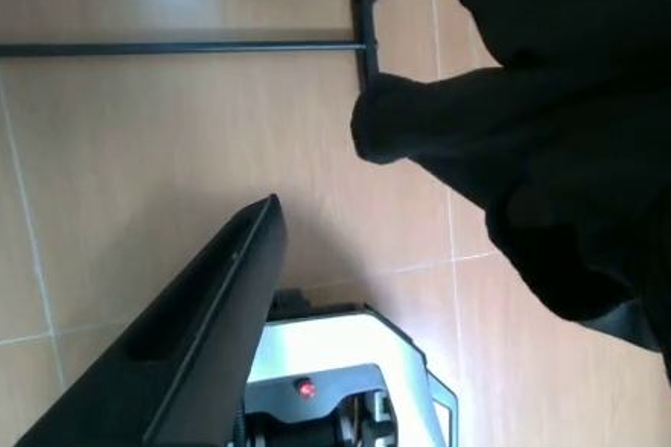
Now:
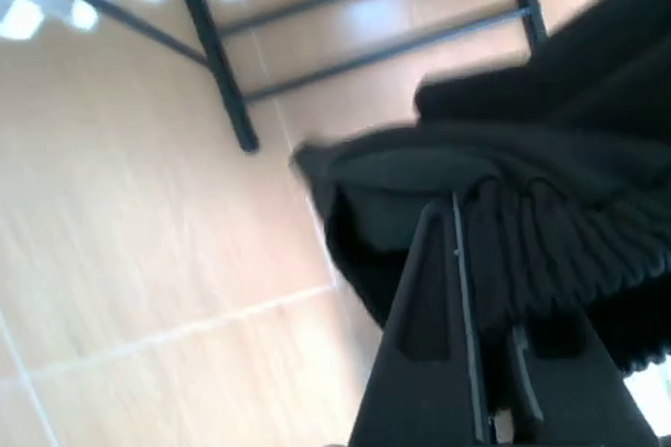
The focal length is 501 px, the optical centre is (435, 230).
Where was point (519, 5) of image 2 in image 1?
[355, 38]
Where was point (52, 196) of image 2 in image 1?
out of view
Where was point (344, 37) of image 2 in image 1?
[128, 13]
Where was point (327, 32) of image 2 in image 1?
[103, 0]
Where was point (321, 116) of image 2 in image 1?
[72, 105]
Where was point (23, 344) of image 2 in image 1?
out of view
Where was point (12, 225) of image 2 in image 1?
out of view
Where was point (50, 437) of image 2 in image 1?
out of view
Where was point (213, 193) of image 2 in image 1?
out of view
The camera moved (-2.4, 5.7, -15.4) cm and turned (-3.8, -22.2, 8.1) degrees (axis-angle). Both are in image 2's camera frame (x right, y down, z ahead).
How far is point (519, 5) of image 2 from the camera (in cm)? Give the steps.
Match in image 1: (355, 38)
Lens distortion: small
Without the rotation = (355, 38) rotated by (3.8, 22.2, -8.1) degrees = (522, -2)
Disparity in y = -2 - 5 = -7 px, too small to triangulate
Depth by eye ≈ 119.3 cm
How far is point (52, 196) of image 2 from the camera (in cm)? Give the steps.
Match in image 1: out of view, so can't triangulate
Depth by eye ≈ 120.1 cm
